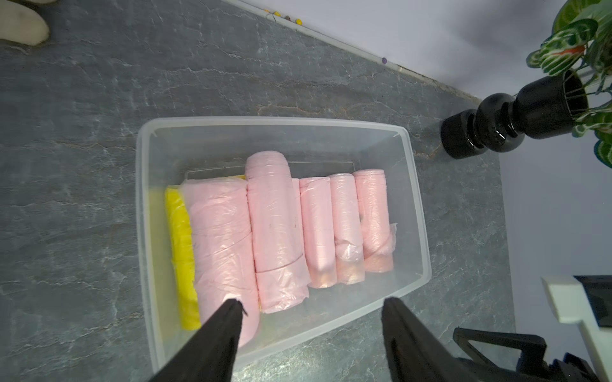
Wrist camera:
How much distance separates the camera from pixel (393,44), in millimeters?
Seen from the camera, pixel (393,44) lies at a depth of 404 mm.
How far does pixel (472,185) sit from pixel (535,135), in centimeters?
As the crow flies, pixel (535,135) to pixel (472,185) is 16.8 cm.
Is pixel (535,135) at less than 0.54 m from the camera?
Yes
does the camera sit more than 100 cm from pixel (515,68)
No
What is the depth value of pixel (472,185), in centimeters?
Looking through the camera, pixel (472,185) is about 49.8 cm away.
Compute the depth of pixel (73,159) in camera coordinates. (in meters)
The distance between the lens and pixel (73,159) is 0.218 m.
